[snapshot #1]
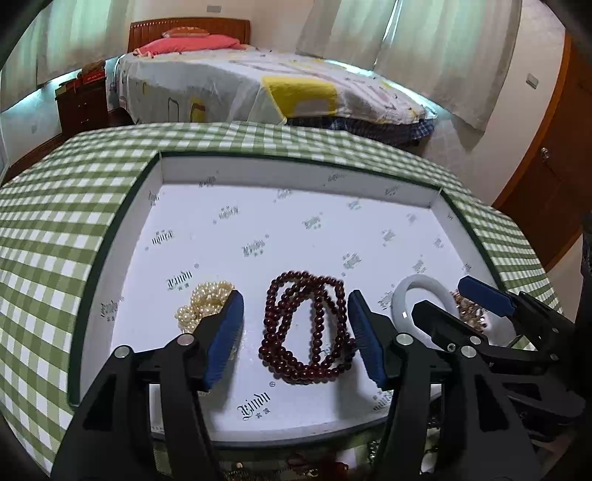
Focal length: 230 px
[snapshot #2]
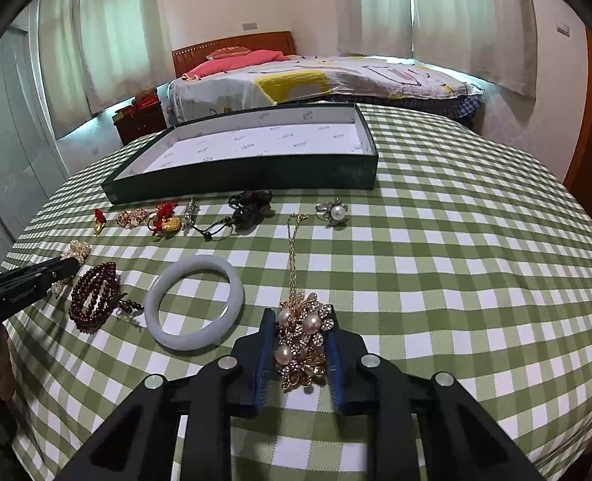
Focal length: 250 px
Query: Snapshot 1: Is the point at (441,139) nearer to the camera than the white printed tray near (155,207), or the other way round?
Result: Depth-wise, of the white printed tray near (155,207) and the point at (441,139), the nearer is the white printed tray near (155,207).
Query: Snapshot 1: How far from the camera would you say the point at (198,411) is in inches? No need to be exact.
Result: The range from the camera to the point at (198,411) is 2 in.
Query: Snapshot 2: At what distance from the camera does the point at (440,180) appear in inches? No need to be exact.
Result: The estimated depth of the point at (440,180) from the camera is 9 in.
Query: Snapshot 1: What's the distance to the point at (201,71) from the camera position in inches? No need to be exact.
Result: The image puts the point at (201,71) at a depth of 17 in.
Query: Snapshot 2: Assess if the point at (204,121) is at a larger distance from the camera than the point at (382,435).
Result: Yes
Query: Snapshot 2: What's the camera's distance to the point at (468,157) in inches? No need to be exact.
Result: The point at (468,157) is at a depth of 11 in.
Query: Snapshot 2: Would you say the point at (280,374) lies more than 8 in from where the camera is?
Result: No
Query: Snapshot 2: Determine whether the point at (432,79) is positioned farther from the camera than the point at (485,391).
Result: Yes
